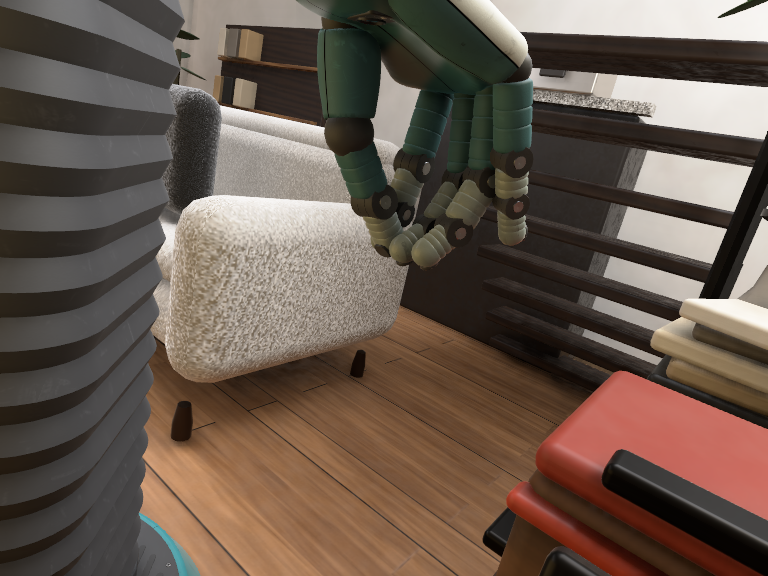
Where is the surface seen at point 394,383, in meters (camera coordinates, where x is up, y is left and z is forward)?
(-0.419, -0.046, 2.129)

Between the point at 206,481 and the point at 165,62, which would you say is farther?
the point at 206,481

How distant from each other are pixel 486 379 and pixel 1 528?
83.44 inches

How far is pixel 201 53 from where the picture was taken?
505.4 centimetres

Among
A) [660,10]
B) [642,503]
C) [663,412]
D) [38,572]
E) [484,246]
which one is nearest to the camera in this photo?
[642,503]

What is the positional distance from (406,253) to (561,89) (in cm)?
249.8

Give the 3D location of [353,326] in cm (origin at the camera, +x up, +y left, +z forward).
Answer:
(-13.6, 10.8, 171.7)

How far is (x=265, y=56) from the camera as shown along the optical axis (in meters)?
4.04

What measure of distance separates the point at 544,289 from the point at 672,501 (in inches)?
99.45

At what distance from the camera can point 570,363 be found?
255.3 cm

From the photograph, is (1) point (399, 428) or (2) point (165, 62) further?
(1) point (399, 428)

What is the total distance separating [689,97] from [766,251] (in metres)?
0.86

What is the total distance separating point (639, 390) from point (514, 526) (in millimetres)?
125

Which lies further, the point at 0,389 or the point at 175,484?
the point at 175,484

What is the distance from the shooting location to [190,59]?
5.19 meters

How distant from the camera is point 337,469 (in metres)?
1.50

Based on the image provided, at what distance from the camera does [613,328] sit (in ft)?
6.61

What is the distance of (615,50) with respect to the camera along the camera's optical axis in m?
1.24

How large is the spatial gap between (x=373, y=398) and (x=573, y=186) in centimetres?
109.3

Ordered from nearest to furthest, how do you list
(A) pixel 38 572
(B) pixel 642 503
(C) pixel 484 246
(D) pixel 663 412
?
(B) pixel 642 503, (D) pixel 663 412, (A) pixel 38 572, (C) pixel 484 246

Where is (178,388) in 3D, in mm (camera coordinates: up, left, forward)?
(-360, 736, 1736)

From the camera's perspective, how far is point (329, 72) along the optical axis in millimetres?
205

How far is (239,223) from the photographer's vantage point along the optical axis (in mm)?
1225
